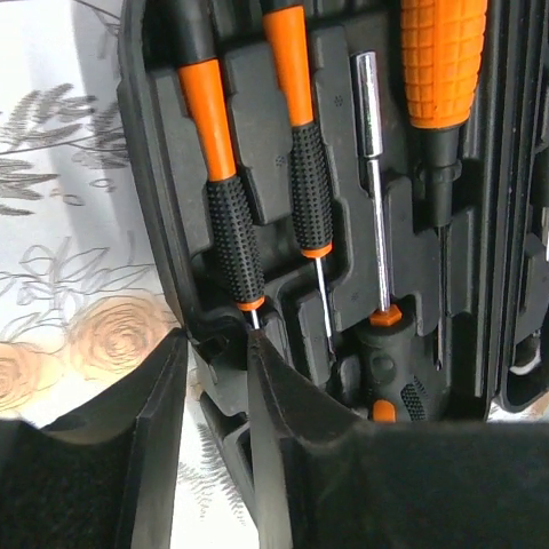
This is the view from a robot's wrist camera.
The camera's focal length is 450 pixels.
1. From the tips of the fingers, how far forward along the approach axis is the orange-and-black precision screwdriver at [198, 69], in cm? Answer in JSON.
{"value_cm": 3.2}
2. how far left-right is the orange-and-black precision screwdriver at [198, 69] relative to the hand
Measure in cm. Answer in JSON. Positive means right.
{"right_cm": -0.3}
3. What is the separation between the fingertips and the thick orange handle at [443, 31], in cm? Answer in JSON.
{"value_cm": 12.2}
